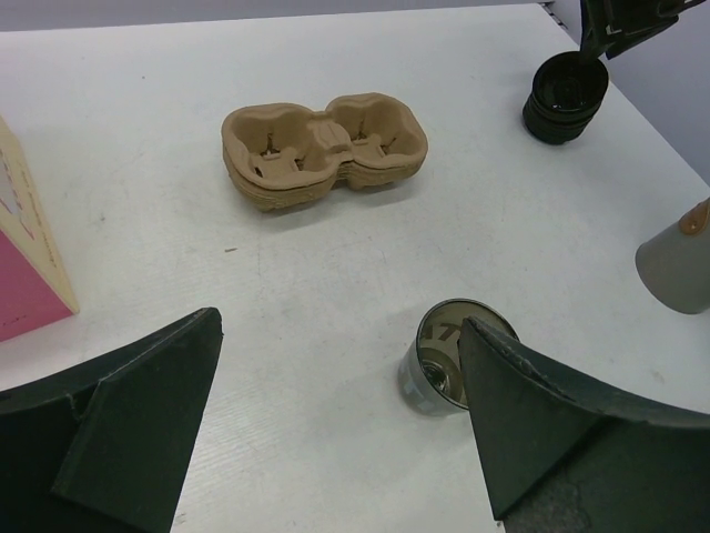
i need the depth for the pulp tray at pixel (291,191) Around 406 millimetres.
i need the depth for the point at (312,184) Around 412 millimetres.
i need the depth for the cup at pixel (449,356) Around 401 millimetres.
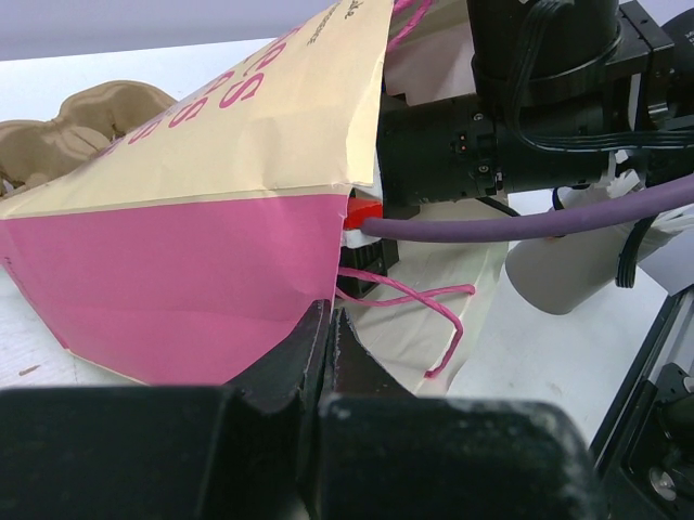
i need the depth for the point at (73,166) Around 350 millimetres.
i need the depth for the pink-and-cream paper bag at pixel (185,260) Around 177 millimetres.
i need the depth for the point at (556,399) Around 444 millimetres.
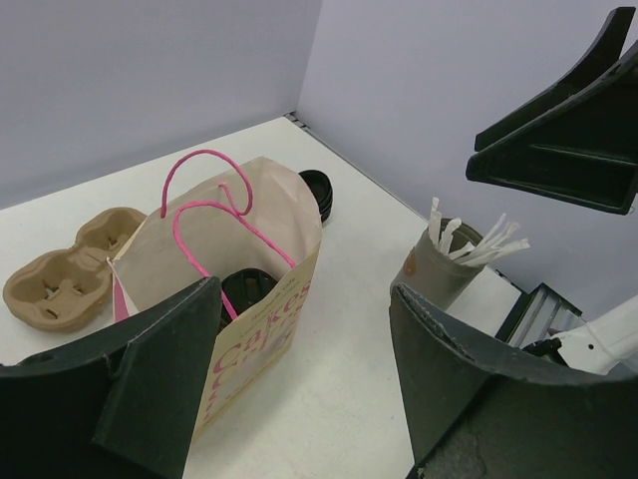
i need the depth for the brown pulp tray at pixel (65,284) Around 533 millimetres.
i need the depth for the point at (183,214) Around 374 millimetres.
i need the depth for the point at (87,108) Around 633 millimetres.
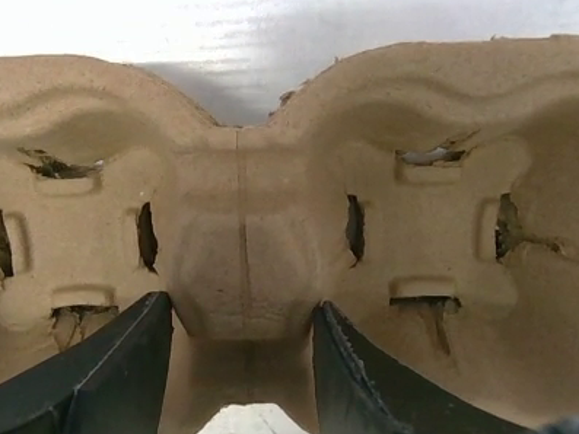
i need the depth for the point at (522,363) Around 164 millimetres.
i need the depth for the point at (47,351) Around 170 millimetres.
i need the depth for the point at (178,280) Around 139 millimetres.
